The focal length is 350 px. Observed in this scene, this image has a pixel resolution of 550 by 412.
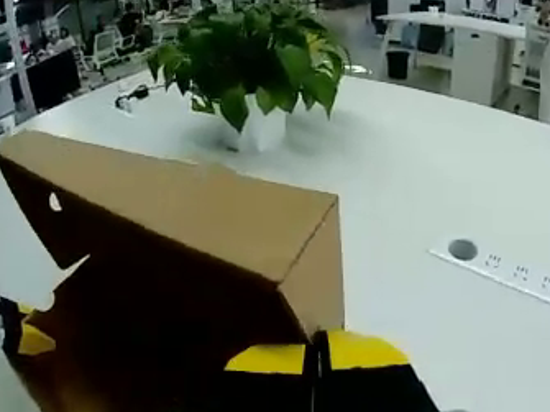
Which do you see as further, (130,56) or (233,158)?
(130,56)

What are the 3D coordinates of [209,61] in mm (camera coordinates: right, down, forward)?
(-114, -237, 534)

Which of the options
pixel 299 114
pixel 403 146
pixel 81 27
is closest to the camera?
pixel 403 146

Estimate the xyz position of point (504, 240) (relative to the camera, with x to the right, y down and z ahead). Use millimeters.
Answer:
(312, 53, 397)

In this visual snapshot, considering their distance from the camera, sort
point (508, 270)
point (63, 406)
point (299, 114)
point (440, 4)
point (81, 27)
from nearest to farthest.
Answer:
point (63, 406)
point (508, 270)
point (299, 114)
point (440, 4)
point (81, 27)

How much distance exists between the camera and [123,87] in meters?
1.372

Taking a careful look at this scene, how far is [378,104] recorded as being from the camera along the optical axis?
2.755 feet

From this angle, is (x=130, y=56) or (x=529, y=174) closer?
(x=529, y=174)

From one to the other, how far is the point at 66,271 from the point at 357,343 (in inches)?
19.89

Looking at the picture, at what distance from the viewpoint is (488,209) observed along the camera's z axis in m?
0.453

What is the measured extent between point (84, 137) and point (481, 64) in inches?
112.83

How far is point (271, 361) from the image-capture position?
9.2 cm

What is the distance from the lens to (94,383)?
29.1 centimetres

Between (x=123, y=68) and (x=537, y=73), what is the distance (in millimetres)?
5335

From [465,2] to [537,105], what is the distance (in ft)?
9.601

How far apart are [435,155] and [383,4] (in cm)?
539.7

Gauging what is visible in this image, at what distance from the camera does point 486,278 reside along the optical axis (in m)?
0.356

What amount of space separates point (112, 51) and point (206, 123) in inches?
201.90

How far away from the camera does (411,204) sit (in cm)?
49.3

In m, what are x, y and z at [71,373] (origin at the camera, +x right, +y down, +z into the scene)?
(-0.217, 0.176, 0.285)

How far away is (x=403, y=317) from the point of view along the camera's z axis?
0.340 metres

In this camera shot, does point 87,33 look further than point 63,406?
Yes

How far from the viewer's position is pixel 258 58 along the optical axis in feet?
1.773
